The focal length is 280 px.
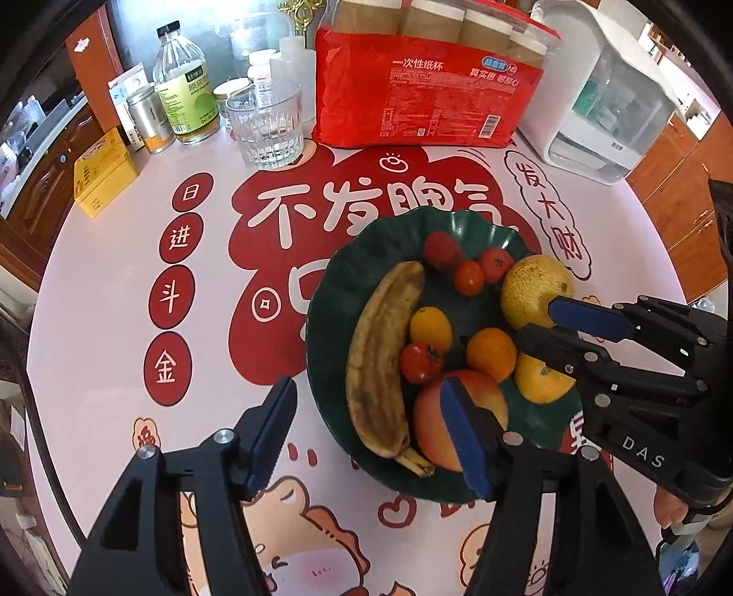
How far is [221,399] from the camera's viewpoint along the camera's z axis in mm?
189

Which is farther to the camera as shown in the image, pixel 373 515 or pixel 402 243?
pixel 402 243

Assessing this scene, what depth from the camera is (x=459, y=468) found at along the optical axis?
0.14m

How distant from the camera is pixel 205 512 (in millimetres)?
42

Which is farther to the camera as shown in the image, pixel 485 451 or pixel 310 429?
pixel 310 429

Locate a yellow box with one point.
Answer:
(103, 177)

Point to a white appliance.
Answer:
(600, 92)

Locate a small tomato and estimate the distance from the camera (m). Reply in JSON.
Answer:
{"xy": [419, 362], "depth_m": 0.163}

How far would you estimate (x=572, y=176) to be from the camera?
0.34 meters

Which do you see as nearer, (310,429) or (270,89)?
(310,429)

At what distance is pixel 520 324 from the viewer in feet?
0.62

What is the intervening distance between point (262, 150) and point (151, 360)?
0.24m

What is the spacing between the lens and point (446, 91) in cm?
22.5

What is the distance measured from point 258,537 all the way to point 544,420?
9.71 inches

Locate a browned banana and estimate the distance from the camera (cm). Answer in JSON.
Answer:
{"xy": [380, 358], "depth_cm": 17.2}

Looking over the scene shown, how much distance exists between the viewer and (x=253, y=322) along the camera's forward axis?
0.21 m

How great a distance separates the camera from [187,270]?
0.738ft

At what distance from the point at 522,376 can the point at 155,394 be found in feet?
0.96

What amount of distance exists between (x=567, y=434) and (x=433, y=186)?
291 mm

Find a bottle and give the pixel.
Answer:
[186,96]

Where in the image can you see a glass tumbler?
(266, 129)

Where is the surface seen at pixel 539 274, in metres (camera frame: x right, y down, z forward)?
(0.123, -0.025, 0.170)

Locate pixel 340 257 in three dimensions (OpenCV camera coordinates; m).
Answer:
(-0.018, -0.040, 0.209)
